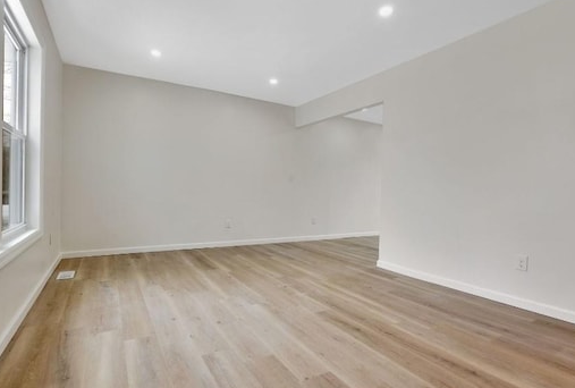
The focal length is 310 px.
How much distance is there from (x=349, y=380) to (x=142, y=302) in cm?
183

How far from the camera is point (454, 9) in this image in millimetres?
2555

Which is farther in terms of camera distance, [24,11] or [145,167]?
[145,167]

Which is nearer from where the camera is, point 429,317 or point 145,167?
point 429,317

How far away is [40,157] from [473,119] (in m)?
3.97

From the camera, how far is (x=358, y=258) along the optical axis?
4428 mm

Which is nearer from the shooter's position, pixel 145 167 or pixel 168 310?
pixel 168 310

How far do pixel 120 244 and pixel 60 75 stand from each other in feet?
7.48

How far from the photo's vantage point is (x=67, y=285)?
9.56 ft

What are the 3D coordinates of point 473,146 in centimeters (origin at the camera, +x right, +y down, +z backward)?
(179, -46, -298)

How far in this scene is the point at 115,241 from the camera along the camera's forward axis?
13.8ft

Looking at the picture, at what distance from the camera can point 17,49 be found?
95.0 inches

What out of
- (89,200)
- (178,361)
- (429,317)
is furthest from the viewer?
(89,200)

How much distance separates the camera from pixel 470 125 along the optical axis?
3003 mm

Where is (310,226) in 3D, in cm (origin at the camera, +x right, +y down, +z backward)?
(43, 62, -589)

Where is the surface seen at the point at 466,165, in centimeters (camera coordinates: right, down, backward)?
(176, -29, -303)

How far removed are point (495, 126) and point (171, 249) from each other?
4.31 meters

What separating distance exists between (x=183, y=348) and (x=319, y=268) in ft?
7.23

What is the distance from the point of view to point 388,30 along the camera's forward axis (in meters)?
2.89

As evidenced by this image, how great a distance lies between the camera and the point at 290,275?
3478mm

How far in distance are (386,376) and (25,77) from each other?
11.6ft

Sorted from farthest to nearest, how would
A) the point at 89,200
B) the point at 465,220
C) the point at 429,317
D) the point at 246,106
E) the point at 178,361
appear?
the point at 246,106 → the point at 89,200 → the point at 465,220 → the point at 429,317 → the point at 178,361

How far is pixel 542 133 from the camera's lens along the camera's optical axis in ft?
8.30
